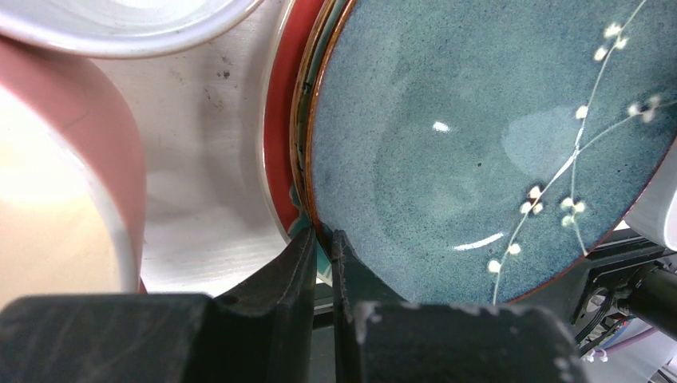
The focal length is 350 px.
Q1. Where, left or right, would the pink mug located at (x=88, y=152) be in a left-right mirrored copy of the picture?
A1. right

Q2. In a left-to-right scan of the image, is the pink mug located at (x=88, y=152) met after or before the midpoint?
A2. before

